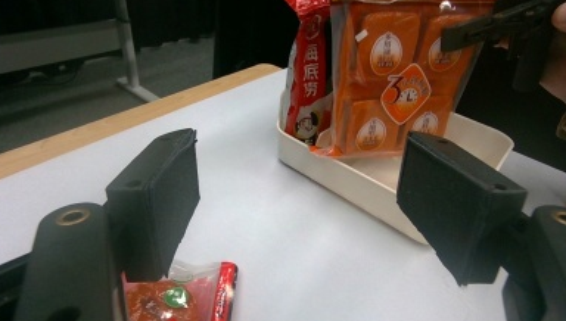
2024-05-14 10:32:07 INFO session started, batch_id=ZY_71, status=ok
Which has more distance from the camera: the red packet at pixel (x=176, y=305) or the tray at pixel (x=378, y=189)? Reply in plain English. Between the red packet at pixel (x=176, y=305) and the tray at pixel (x=378, y=189), the one that lies farther from the camera is the tray.
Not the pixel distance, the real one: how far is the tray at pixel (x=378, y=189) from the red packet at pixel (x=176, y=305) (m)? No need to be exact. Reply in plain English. The estimated distance from the red packet at pixel (x=176, y=305) to the tray at pixel (x=378, y=189) is 0.21 m.
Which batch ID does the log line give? ZY_71
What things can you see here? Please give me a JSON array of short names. ["black gripper jaws", "cream tray", "orange multi-pack", "red packet with white writing", "clear and red packet", "white tabletop"]
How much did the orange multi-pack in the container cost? Can't tell from the photo
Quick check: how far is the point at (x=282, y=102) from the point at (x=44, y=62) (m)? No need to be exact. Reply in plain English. The distance separating the point at (x=282, y=102) and the point at (x=44, y=62) is roughly 1.62 m.
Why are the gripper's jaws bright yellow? They aren't yellow; they're black.
